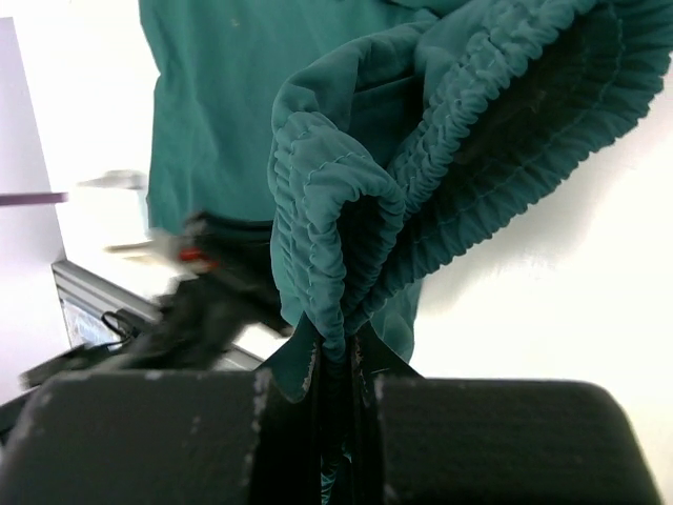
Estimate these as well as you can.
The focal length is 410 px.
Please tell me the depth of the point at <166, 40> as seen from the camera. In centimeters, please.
About 38.9 cm.
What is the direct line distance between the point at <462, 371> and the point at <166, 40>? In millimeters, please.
approx 424 mm
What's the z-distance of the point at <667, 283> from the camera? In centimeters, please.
The point at <667, 283> sits about 26.7 cm away.
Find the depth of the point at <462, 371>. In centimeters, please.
Close to 37.6 cm.
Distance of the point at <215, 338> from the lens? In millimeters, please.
Close to 296 mm.
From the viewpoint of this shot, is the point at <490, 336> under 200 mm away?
no
